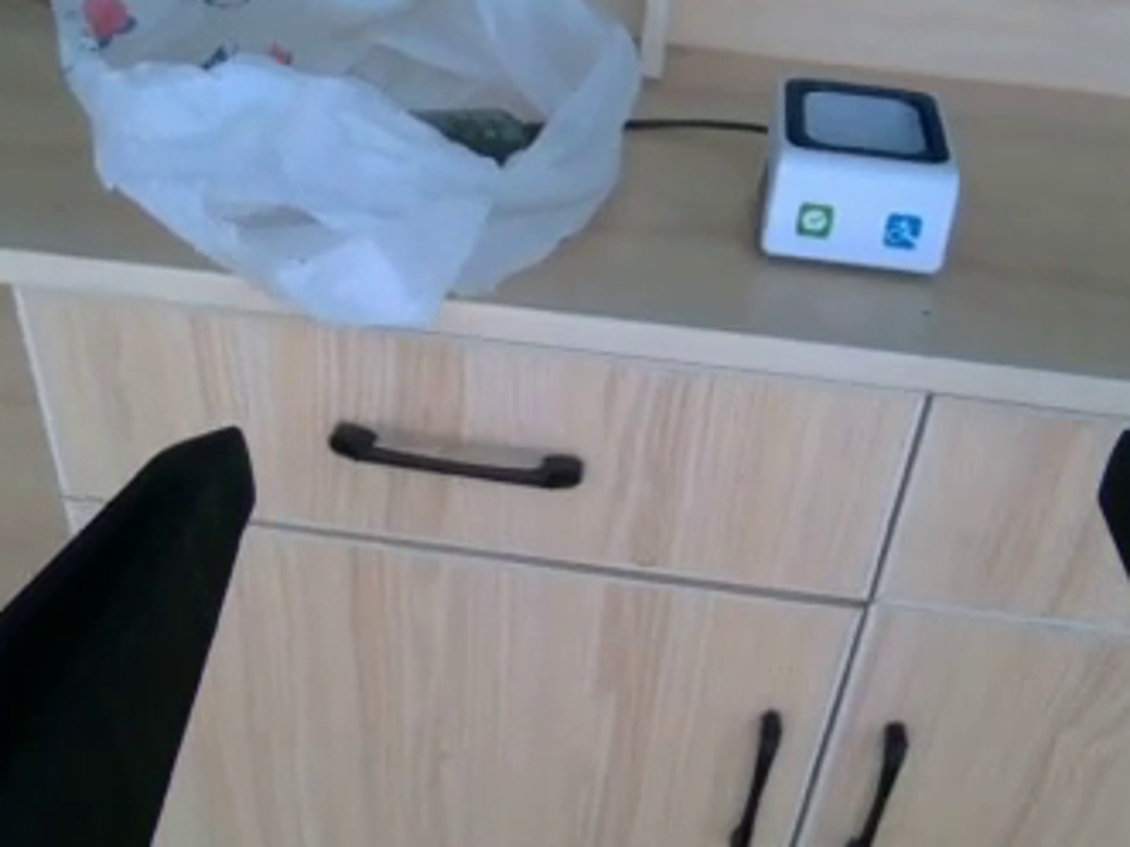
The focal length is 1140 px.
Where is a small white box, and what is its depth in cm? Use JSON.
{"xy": [865, 169], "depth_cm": 54.9}
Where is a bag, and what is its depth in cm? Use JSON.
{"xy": [349, 11], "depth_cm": 67.1}
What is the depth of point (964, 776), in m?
0.67
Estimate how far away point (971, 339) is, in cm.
52.6
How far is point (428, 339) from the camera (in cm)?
52.5
